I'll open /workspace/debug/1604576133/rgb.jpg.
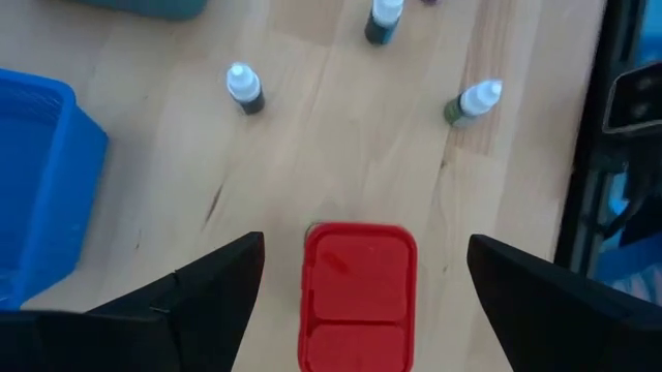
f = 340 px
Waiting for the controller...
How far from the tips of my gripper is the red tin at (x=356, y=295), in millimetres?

about 35 millimetres

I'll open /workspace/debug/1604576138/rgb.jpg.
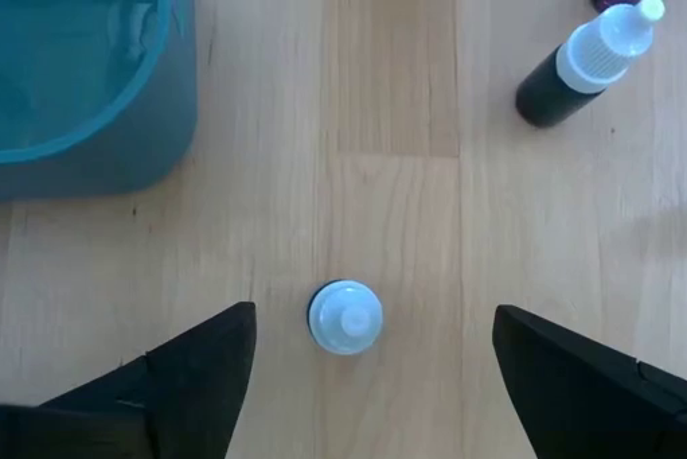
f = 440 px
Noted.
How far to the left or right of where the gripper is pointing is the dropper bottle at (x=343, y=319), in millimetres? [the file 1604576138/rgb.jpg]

left 8 millimetres

